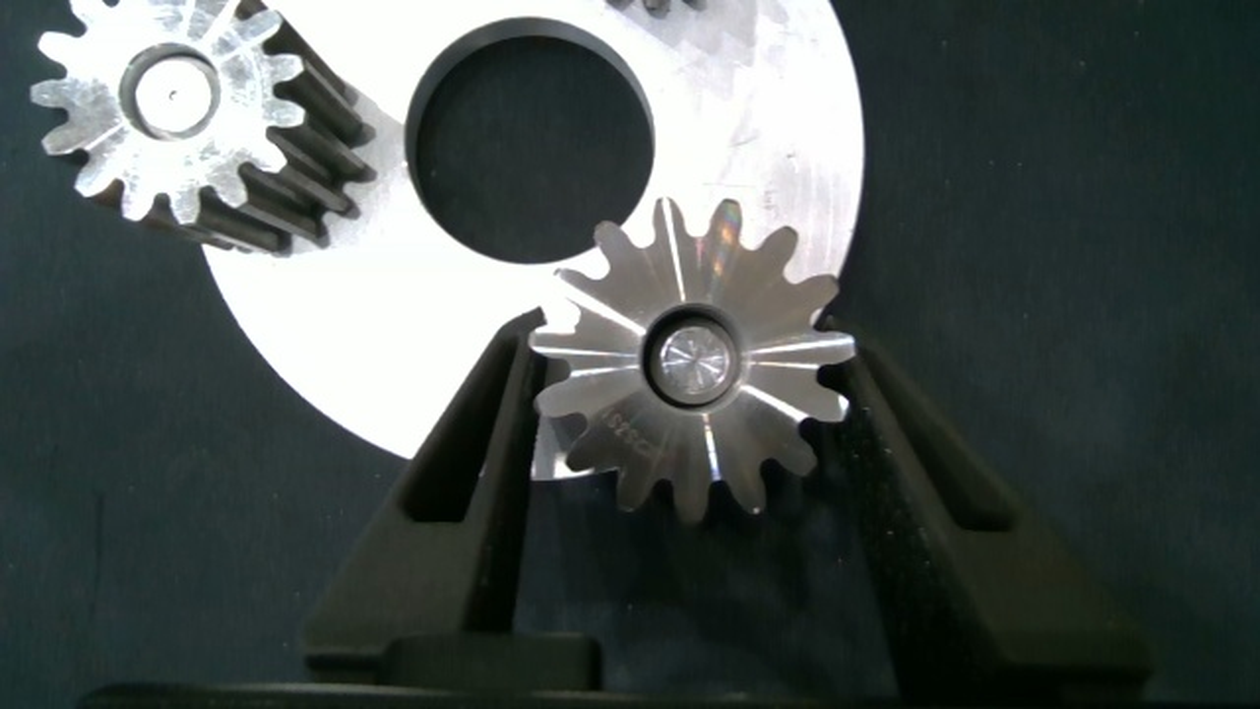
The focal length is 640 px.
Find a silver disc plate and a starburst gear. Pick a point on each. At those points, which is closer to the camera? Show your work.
Silver disc plate: pixel (369, 314), depth ≈ 12.8 cm
Starburst gear: pixel (693, 347), depth ≈ 9.9 cm
Depths: 9.9 < 12.8
Answer: starburst gear
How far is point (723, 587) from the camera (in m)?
0.139
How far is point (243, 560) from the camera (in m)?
0.133
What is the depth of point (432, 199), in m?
0.136
